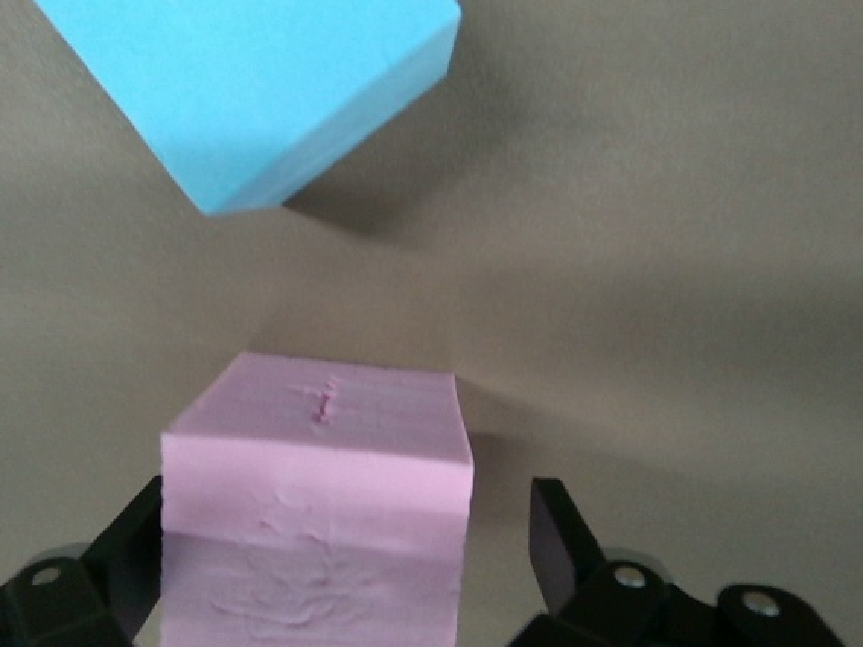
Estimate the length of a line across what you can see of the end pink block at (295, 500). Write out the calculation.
Physical span ≈ 5.9 cm
Edge pixels: (164, 499), (469, 502)
Span in the image = √((469 - 164)² + (502 - 499)²) = 305 px
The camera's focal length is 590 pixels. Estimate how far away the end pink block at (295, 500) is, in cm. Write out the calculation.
Depth = focal length · physical span / span in the image = 590 · 5.9 / 305 = 11.4 cm
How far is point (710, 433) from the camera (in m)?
0.171
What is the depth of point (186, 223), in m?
0.168
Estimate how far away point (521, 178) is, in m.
0.161
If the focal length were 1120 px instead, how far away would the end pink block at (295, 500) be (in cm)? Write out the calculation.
Depth = focal length · physical span / span in the image = 1120 · 5.9 / 305 = 21.7 cm
